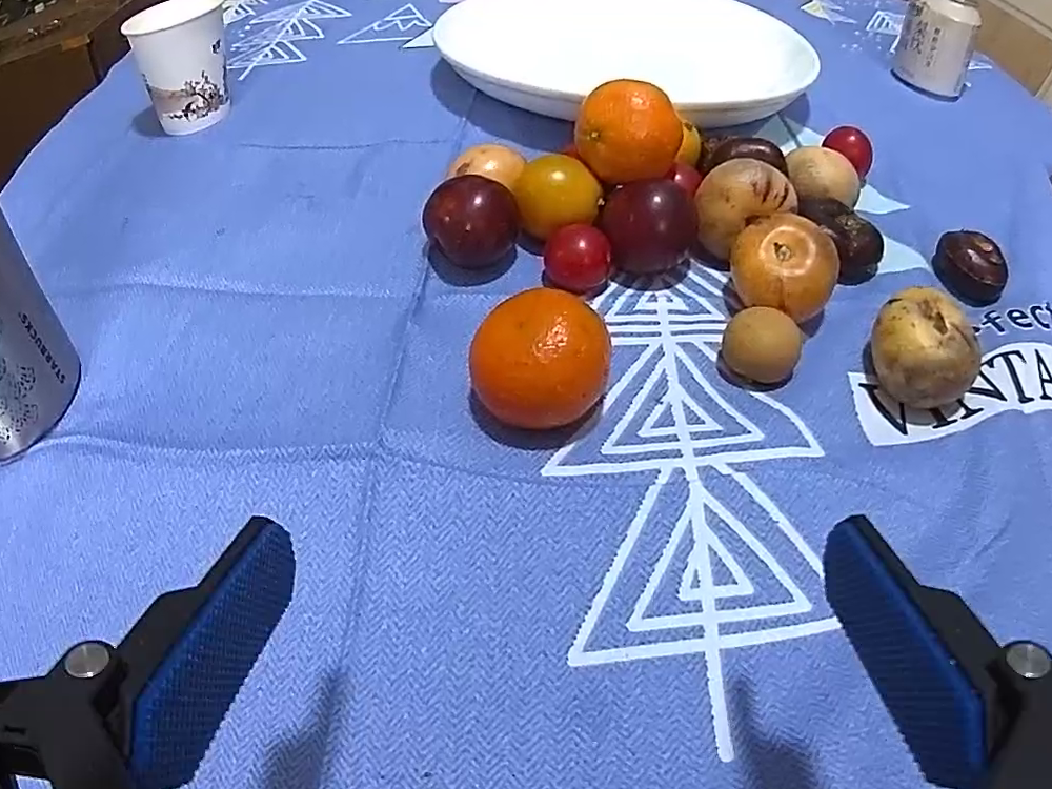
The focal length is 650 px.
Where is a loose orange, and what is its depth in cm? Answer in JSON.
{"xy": [542, 359], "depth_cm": 19.5}
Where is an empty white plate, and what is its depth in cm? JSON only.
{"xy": [626, 46], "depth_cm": 43.8}
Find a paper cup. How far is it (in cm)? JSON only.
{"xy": [179, 78], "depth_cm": 33.9}
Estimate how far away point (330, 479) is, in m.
0.198
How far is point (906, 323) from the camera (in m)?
0.212
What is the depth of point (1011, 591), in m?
0.162
